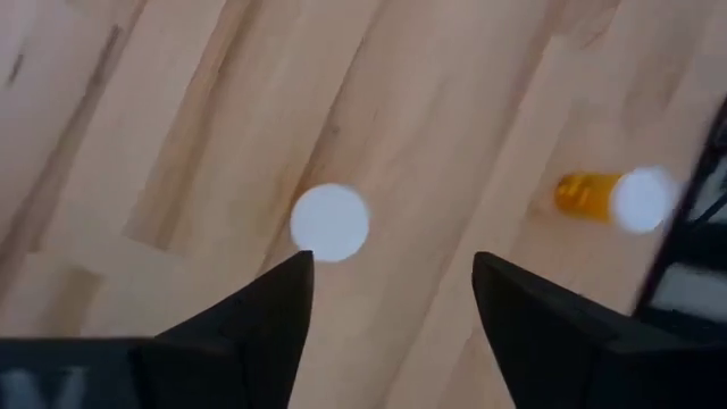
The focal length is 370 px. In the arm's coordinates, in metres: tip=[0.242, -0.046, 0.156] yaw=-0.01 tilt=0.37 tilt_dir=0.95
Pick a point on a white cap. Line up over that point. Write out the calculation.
White cap: at (329, 217)
Where the gripper would land: (345, 234)
Offset right in the image ~ -0.009 m
Offset up in the image ~ 0.010 m
Image right, in the arm's axes = (cos(yaw), sin(yaw)) = (cos(-0.01), sin(-0.01)) = (1.000, -0.010)
Image up, in the arm's axes = (-sin(yaw), cos(yaw)) = (0.010, 1.000)
Move = offset right * image right + offset up * image up = -0.009 * (1.000, -0.010) + 0.010 * (0.010, 1.000) = (-0.009, 0.010) m
New position = tip + move = (0.242, -0.046) + (-0.009, 0.010) = (0.233, -0.036) m
Distance to move = sqrt((-0.009)**2 + 0.010**2) = 0.013 m
Already lined up (within 0.02 m)? 0.013 < 0.02, so yes
